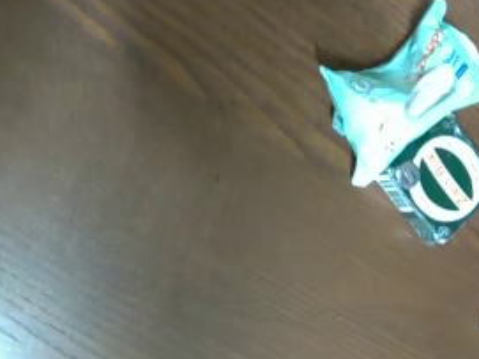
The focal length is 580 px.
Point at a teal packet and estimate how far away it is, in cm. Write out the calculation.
Position in the image: (393, 98)
Opposite edges: (337, 130), (475, 47)
Apparent size = sqrt((475 - 337)**2 + (130 - 47)**2) = 161 px
Real size ~ 10.7 cm
Distance from the camera = focal length * real size / apparent size = 580 * 10.7 / 161 = 38.5 cm
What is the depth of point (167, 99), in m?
0.356
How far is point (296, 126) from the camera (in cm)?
37.6
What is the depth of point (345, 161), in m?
0.385
